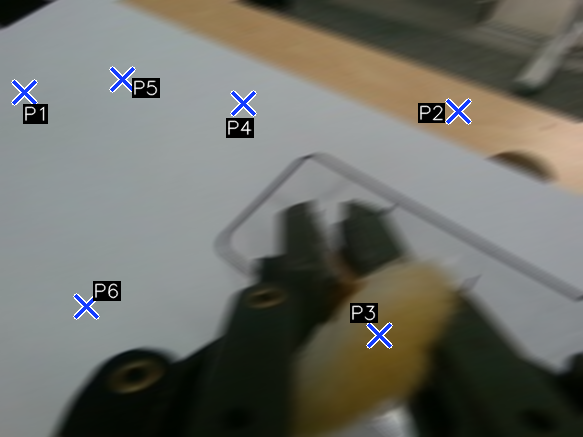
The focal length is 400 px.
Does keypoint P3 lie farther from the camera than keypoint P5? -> nope
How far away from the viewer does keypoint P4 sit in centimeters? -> 35 cm
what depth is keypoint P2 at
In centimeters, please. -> 36 cm
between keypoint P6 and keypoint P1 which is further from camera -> keypoint P1
